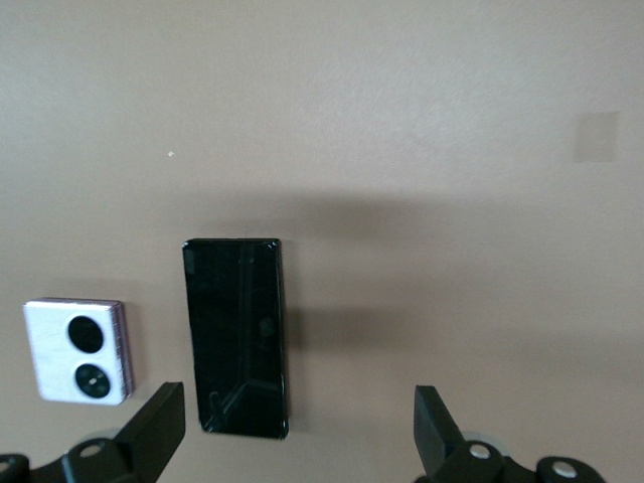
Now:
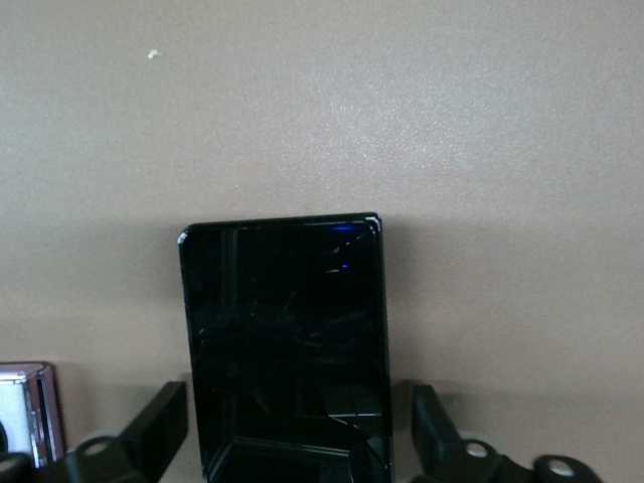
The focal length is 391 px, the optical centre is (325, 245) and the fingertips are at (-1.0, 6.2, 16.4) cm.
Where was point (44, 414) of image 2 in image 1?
[119, 326]
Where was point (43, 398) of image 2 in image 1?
[119, 320]
